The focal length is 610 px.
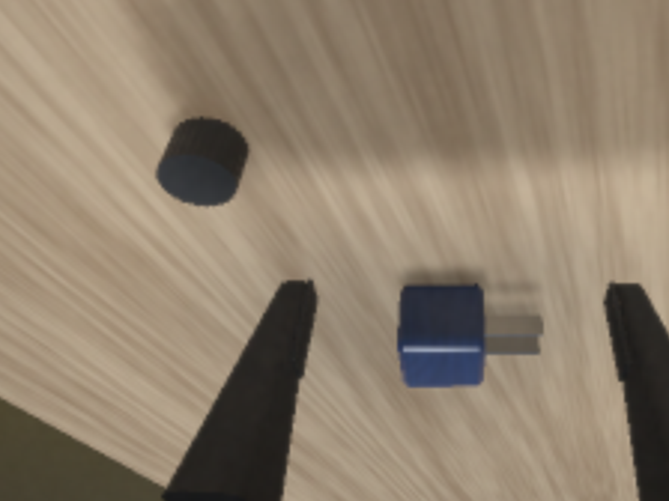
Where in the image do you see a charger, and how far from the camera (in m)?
(455, 335), 0.182 m

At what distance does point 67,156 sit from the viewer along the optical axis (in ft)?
0.543

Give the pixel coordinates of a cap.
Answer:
(204, 162)

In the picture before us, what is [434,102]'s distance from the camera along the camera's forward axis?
135 mm

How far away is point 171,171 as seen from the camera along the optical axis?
14.6 centimetres

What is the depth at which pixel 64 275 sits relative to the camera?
21.3 centimetres

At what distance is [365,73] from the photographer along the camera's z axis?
131 millimetres

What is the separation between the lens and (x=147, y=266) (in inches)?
8.02

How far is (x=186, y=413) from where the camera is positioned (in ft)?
0.973

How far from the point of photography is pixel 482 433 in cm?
29.3

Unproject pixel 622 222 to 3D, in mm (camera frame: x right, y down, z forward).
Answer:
(80, -7, 161)
